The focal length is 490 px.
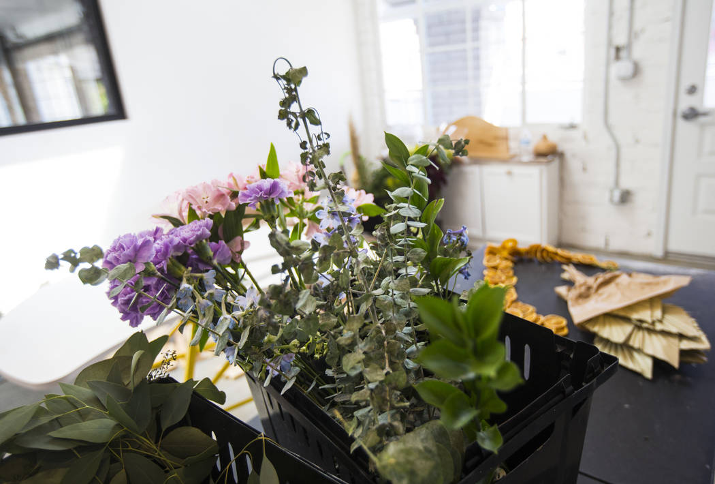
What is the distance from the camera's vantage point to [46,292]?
177 centimetres

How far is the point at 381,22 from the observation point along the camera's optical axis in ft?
14.7

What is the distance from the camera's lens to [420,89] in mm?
4410

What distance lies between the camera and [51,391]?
1.35m

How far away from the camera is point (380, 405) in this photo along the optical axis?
386 mm

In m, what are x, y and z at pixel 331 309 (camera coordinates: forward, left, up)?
(0.48, 0.03, -0.07)

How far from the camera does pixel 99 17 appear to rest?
10.0 ft

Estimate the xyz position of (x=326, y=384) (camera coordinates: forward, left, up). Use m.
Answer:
(0.55, 0.03, -0.16)

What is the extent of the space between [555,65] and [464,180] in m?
1.06

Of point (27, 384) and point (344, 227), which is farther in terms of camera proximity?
point (27, 384)

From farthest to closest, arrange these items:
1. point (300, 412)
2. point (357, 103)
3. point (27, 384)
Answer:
point (357, 103)
point (27, 384)
point (300, 412)

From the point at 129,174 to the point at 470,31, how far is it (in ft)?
9.15

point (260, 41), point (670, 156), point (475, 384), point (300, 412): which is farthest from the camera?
point (260, 41)

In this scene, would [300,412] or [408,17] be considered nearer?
[300,412]

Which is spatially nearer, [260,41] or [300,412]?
[300,412]

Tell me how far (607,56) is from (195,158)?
298 cm

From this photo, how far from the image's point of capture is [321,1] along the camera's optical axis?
4.32m

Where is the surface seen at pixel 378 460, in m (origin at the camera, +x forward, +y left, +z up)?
(0.33, -0.01, -0.15)

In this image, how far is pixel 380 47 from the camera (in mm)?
4574

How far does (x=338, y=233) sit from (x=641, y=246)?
3746 mm

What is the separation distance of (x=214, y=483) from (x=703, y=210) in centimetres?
371

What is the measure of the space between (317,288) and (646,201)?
3640 mm

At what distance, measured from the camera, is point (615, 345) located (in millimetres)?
1130
